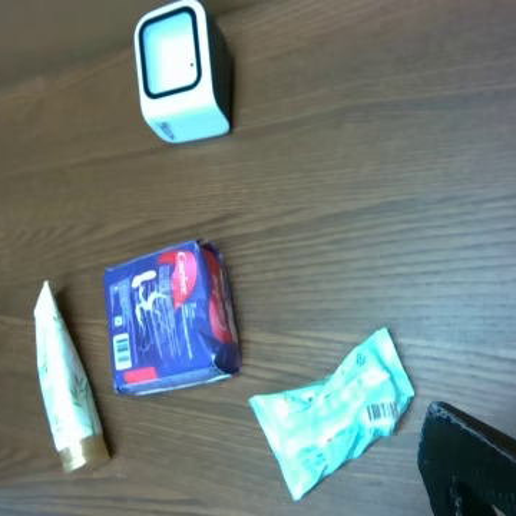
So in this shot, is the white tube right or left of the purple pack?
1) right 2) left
2
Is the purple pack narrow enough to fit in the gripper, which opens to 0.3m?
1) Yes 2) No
1
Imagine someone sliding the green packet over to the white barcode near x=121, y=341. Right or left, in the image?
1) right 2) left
2
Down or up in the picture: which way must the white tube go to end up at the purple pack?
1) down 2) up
2
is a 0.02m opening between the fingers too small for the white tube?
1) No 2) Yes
2
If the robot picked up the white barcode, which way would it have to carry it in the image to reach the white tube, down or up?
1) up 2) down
2
